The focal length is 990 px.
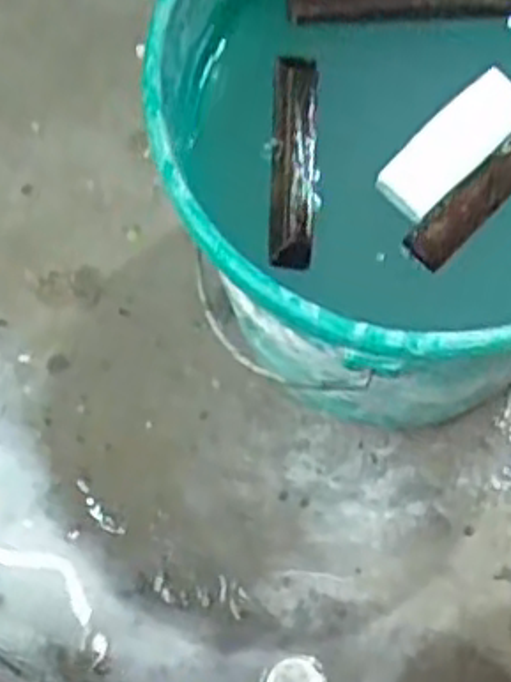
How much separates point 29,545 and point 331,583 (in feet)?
0.691

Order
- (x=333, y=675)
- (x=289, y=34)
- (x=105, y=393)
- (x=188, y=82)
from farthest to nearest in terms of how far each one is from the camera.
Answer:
(x=105, y=393) → (x=333, y=675) → (x=289, y=34) → (x=188, y=82)

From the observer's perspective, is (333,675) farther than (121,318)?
No

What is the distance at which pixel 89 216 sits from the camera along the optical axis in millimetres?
748

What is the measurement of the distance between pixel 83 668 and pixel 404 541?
9.25 inches

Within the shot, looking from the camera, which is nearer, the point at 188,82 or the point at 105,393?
the point at 188,82

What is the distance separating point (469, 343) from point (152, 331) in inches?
12.57

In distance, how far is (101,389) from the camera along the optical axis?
0.707 m

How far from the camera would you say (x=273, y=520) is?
26.78 inches

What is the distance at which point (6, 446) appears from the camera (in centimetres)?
69.9

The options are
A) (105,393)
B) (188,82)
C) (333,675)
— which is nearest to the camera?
(188,82)

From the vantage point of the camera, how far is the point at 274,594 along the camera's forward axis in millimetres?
659

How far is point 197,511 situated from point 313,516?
8.1 centimetres

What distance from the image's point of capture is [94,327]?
722 millimetres

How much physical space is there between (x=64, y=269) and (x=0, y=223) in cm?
6.3

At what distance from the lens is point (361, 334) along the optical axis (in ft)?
1.478

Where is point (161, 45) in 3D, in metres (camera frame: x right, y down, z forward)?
(-0.044, -0.140, 0.500)

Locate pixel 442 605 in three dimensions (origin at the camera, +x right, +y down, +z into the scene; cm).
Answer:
(12.7, 17.9, 65.5)

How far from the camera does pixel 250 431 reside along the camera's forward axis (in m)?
0.695

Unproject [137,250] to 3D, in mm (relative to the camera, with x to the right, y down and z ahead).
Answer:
(-85, -64, 736)

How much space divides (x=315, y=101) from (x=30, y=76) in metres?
0.303

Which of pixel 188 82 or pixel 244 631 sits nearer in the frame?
pixel 188 82

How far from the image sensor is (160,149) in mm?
487
